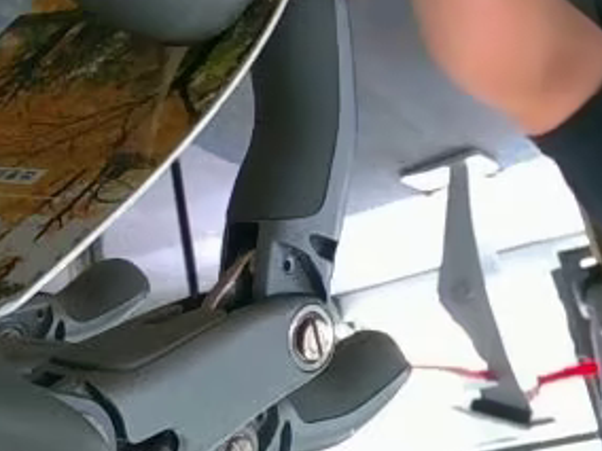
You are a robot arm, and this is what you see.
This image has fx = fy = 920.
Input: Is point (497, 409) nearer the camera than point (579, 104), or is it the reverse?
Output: Point (579, 104), I think.
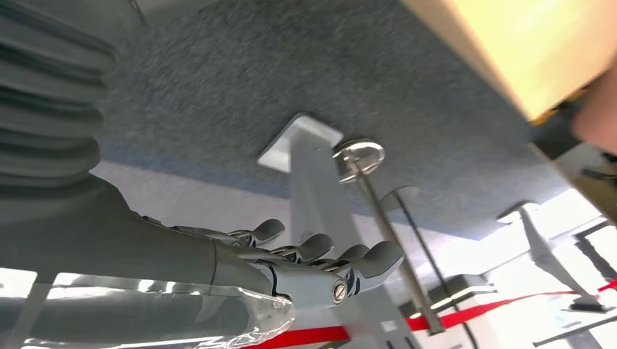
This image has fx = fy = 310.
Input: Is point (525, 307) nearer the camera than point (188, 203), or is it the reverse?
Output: Point (188, 203), I think.
